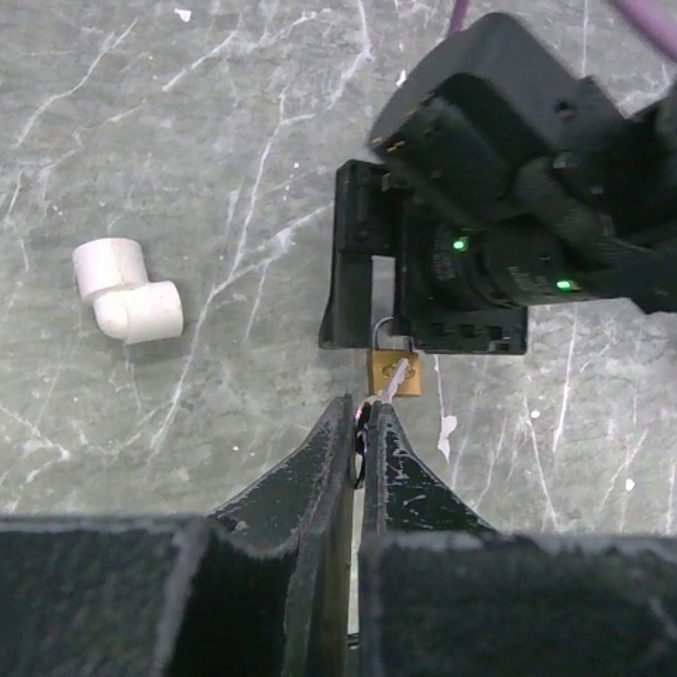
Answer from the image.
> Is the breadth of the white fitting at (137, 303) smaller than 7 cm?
Yes
